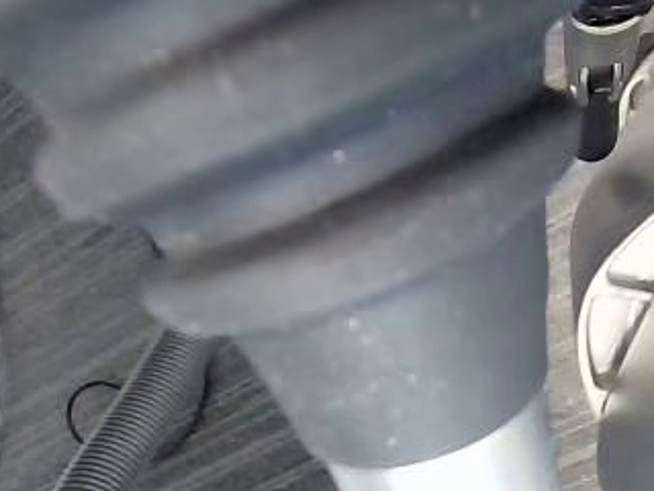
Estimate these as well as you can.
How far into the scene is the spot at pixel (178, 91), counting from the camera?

Approximately 1.6 inches.

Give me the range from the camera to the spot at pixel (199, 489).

Its depth is about 29.3 inches.

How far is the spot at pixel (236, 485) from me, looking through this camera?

Roughly 28.6 inches.

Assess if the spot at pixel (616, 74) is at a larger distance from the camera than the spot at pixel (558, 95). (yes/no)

yes

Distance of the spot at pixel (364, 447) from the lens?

2.1 inches from the camera.

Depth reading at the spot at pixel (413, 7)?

Roughly 1.5 inches from the viewpoint.

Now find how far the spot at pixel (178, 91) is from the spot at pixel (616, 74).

5.7 inches

